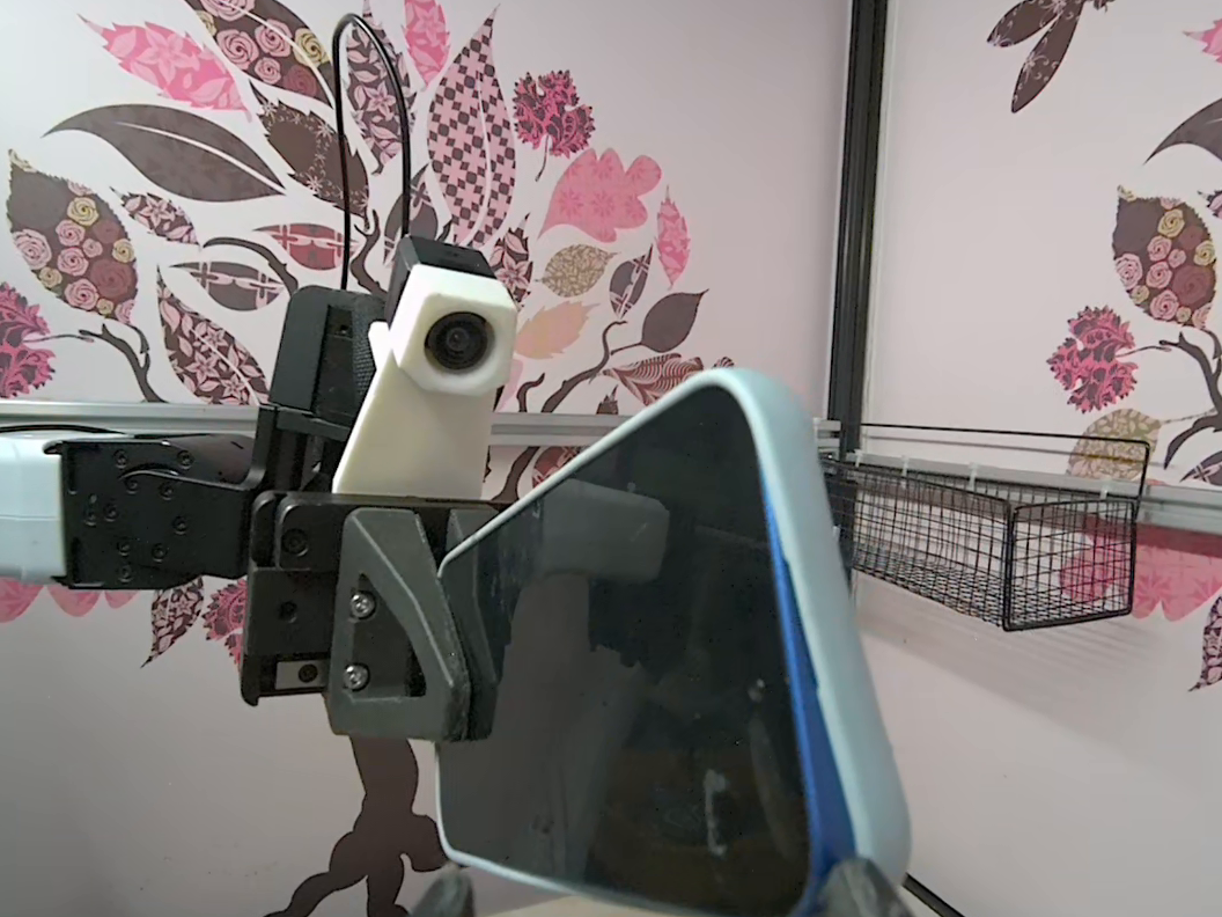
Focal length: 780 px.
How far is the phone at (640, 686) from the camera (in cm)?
12.2
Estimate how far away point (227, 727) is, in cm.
70.6
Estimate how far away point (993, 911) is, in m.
0.78
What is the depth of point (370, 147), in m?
0.72
